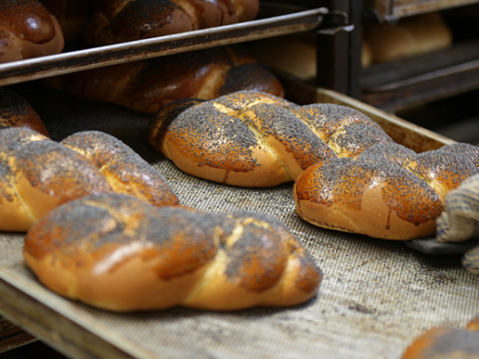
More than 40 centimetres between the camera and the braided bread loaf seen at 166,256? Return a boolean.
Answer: true
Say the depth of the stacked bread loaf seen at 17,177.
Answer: 120.8 centimetres
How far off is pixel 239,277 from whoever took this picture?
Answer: 111.6 centimetres
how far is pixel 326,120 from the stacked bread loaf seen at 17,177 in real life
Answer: 41.1 centimetres
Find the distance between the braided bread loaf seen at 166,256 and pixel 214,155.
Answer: 29.2 centimetres
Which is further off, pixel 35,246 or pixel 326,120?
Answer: pixel 326,120
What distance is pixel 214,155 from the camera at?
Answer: 136.8 centimetres
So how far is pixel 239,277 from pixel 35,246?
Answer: 20.5 centimetres
